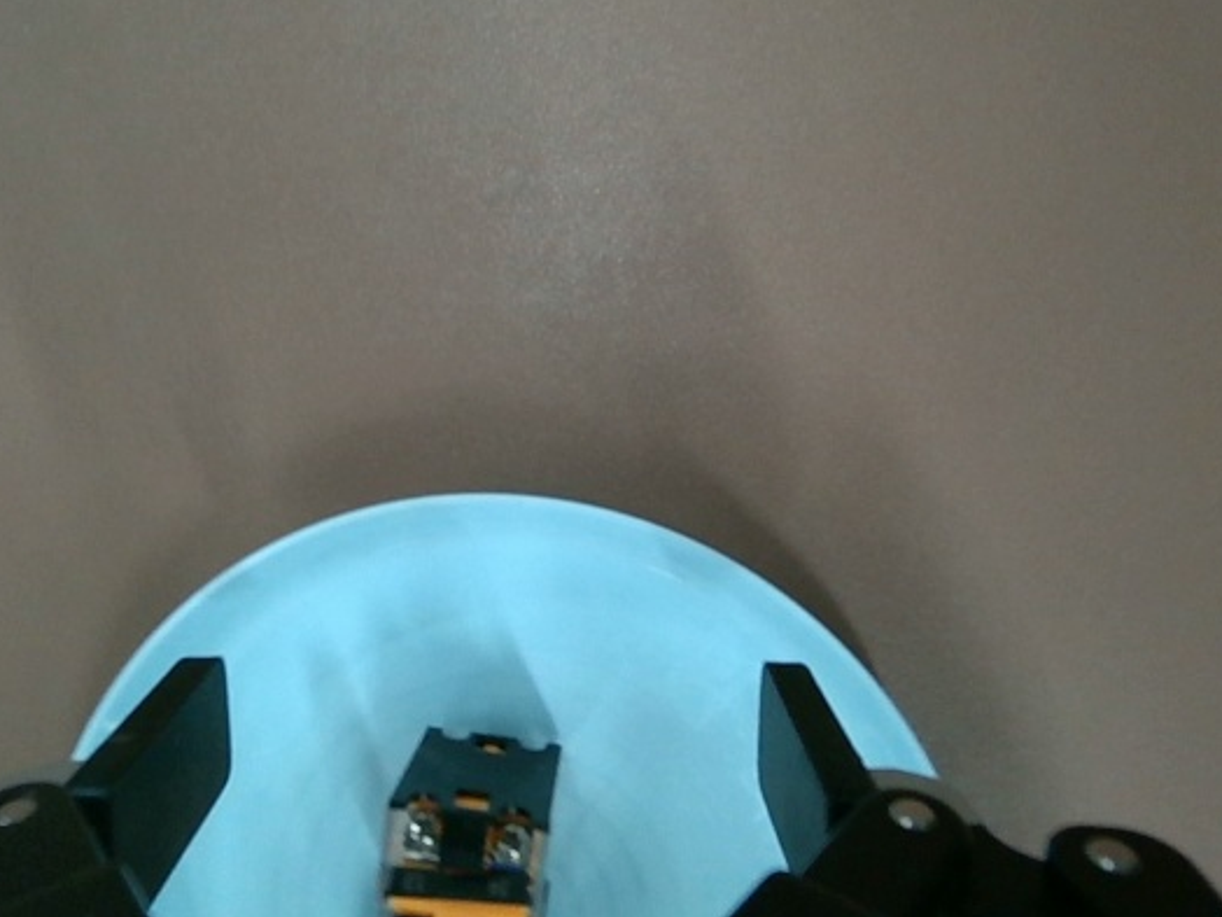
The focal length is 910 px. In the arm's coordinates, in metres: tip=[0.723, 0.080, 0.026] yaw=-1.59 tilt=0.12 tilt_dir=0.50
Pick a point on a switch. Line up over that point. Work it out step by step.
Switch: at (476, 820)
Where the gripper would land: (508, 670)
Gap right in the image ≈ -0.004 m
Gap up in the image ≈ -0.020 m
Image right, in the arm's axes = (cos(yaw), sin(yaw)) = (cos(-1.59), sin(-1.59)) = (-0.019, -1.000)
Image up, in the arm's axes = (-sin(yaw), cos(yaw)) = (1.000, -0.019)
Move = gap right × image right + gap up × image up = -0.004 × (-0.019, -1.000) + (-0.020) × (1.000, -0.019) = (-0.020, 0.004) m
New position = tip + move = (0.723, 0.080) + (-0.020, 0.004) = (0.703, 0.084) m
Length of the move = √((-0.020)² + 0.004²) = 0.02040 m
Already lined up (within 0.02 m)? 0.02040 ≥ 0.02, so no
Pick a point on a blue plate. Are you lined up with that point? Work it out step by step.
Blue plate: at (497, 593)
Where the gripper would land: (508, 670)
Gap right in the image ≈ -0.001 m
Gap up in the image ≈ 0.016 m
Image right, in the arm's axes = (cos(yaw), sin(yaw)) = (cos(-1.59), sin(-1.59)) = (-0.019, -1.000)
Image up, in the arm's axes = (-sin(yaw), cos(yaw)) = (1.000, -0.019)
Move = gap right × image right + gap up × image up = -0.001 × (-0.019, -1.000) + 0.016 × (1.000, -0.019) = (0.016, 0.001) m
New position = tip + move = (0.723, 0.080) + (0.016, 0.001) = (0.739, 0.081) m
Length of the move = √(0.016² + 0.001²) = 0.016 m
Lined up (within 0.02 m)? 0.016 < 0.02, so yes
